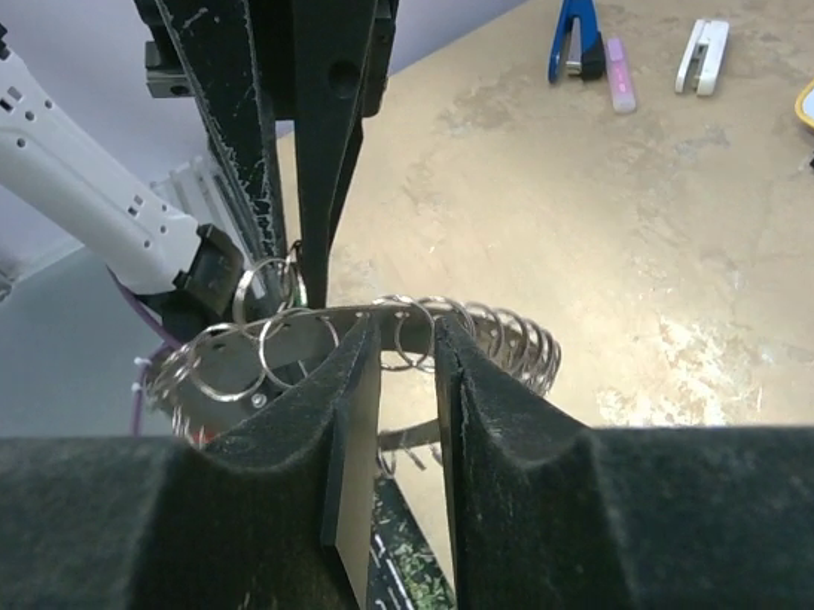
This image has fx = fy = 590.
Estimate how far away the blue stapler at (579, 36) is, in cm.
69.5
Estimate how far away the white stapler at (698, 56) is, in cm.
62.2
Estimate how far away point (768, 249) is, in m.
0.52
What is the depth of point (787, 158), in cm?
57.1
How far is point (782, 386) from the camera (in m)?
0.46
